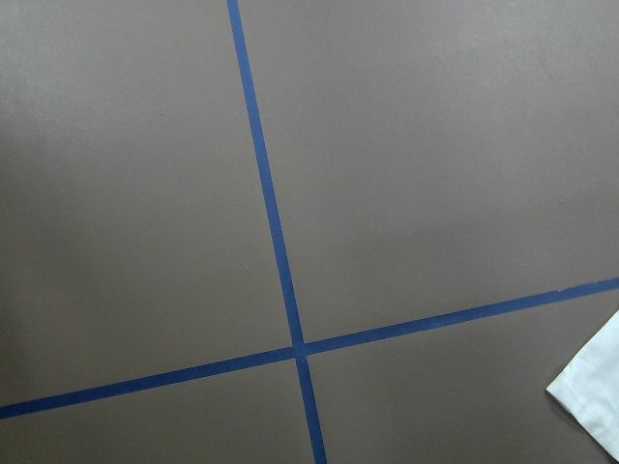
Query: How far is the spot at x=339, y=99 from where the picture was taken? Report lengths in inches.
Result: 16.4
Query: How far from the camera would you say the spot at x=465, y=212 is? Report lengths in inches.
Result: 15.9
Query: depth from camera for the spot at x=362, y=448
Report lengths in inches.
Result: 14.7
Query: Under 11 inches from the camera, the spot at x=554, y=309?
Result: no
Query: What's the distance to the spot at x=499, y=29 from the camera position? Report lengths in inches.
Result: 16.8
